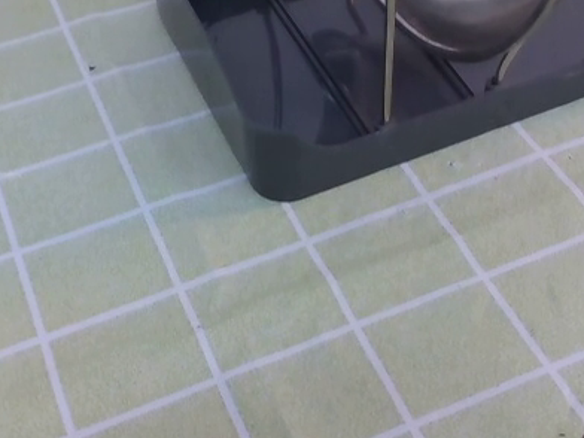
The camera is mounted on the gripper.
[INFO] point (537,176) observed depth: 0.347 metres
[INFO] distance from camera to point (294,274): 0.323 metres
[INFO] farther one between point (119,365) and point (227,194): point (227,194)
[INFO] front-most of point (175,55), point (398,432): point (398,432)
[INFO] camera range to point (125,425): 0.287 metres
